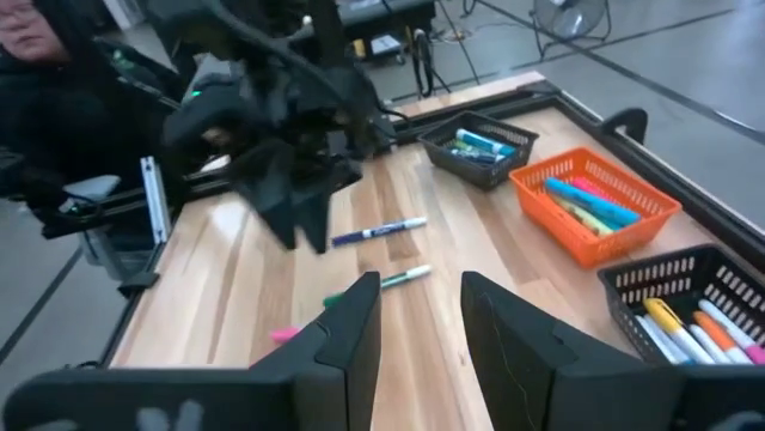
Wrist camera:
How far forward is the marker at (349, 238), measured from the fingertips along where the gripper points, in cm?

The marker at (349, 238) is 40.3 centimetres ahead.

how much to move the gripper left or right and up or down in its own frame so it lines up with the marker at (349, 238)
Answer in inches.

Move the gripper 2.3 inches left and 6.4 inches down.

